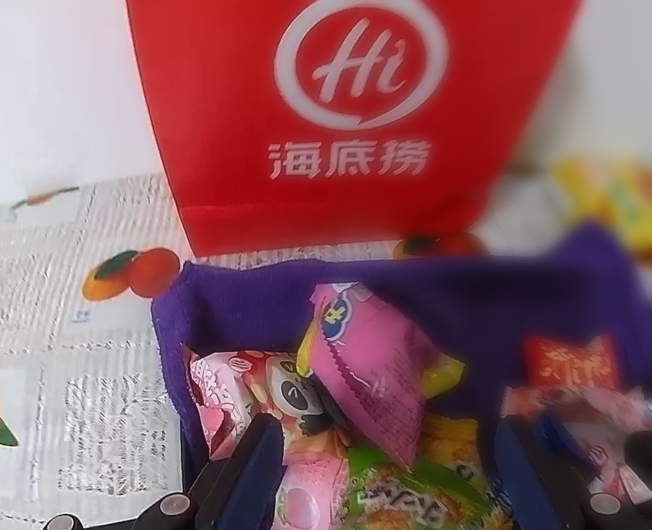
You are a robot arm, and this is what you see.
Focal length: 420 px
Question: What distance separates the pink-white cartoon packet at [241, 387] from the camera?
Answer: Approximately 177mm

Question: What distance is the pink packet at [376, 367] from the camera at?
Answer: Approximately 179mm

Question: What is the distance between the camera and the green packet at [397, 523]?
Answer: Approximately 137mm

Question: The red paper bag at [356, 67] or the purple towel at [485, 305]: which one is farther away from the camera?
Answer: The purple towel

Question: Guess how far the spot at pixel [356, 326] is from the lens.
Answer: Approximately 185mm

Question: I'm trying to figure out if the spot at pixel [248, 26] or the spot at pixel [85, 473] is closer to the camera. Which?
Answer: The spot at pixel [248, 26]

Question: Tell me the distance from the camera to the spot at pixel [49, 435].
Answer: Approximately 212mm

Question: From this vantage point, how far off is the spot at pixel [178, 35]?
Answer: Approximately 166mm

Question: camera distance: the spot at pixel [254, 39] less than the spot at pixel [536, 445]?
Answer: No

